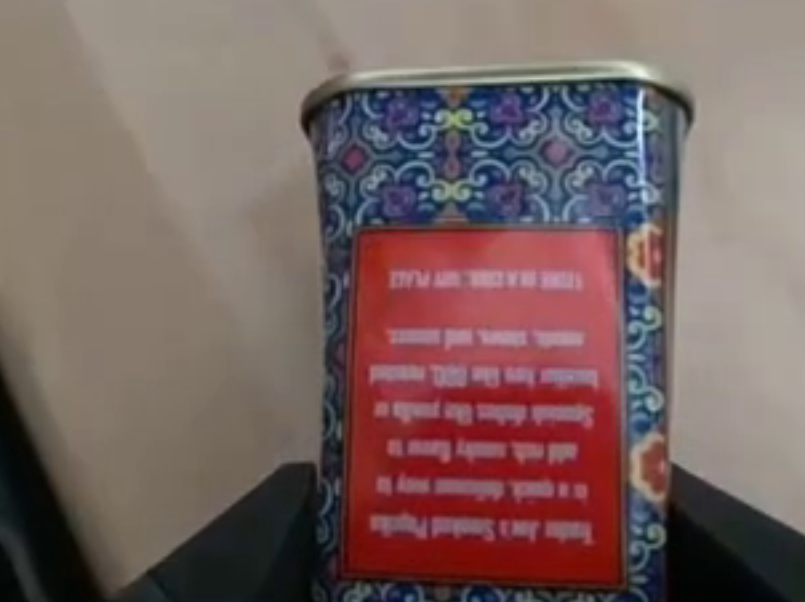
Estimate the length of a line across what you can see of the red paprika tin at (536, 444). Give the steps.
Real size ≈ 3.7 cm
Edges: (325, 443), (668, 445)
Apparent size = √((668 - 325)² + (445 - 443)²) = 343 px
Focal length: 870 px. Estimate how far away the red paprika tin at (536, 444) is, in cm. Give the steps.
Distance = focal length · real size / apparent size = 870 · 3.7 / 343 = 9.4 cm
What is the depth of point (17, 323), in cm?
17.7
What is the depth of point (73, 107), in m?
0.180
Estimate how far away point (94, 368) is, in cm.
17.2
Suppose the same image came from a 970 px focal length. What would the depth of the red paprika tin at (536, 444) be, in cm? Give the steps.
Distance = focal length · real size / apparent size = 970 · 3.7 / 343 = 10.5 cm
